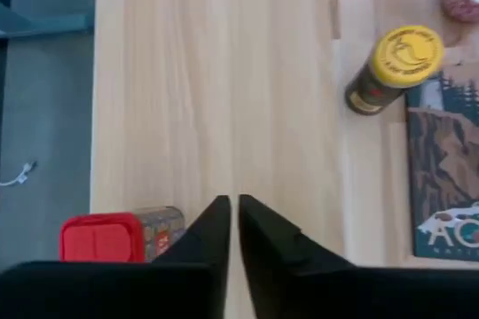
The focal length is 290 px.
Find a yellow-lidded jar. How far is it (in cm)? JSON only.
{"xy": [407, 54], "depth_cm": 23.4}
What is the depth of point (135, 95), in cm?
24.4
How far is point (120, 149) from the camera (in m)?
0.242
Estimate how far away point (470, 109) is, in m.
0.308
